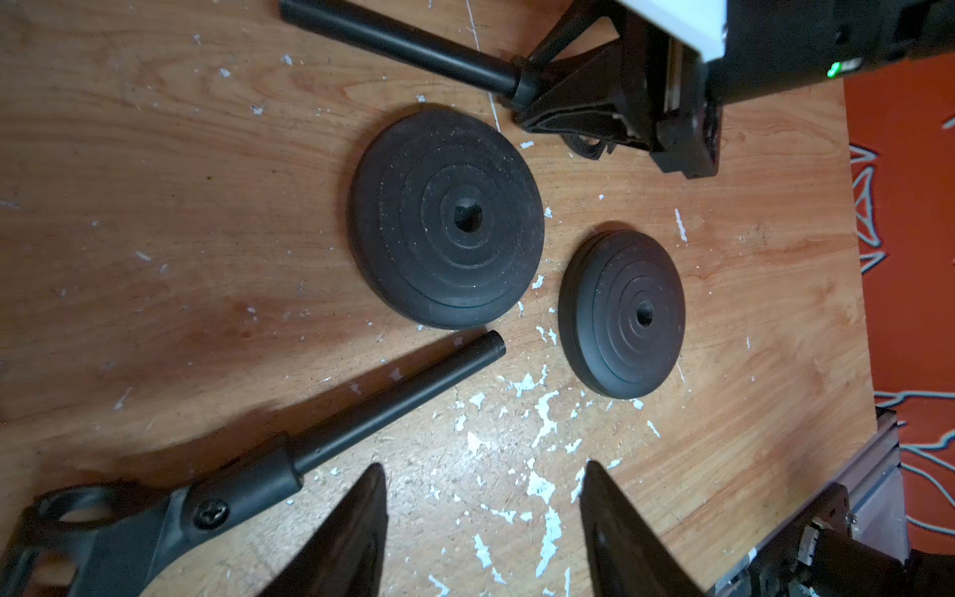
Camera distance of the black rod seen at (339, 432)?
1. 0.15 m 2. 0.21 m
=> 1.
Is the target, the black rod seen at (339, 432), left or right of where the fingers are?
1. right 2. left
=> 2.
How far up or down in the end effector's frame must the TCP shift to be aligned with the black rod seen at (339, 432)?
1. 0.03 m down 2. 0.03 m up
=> 1.
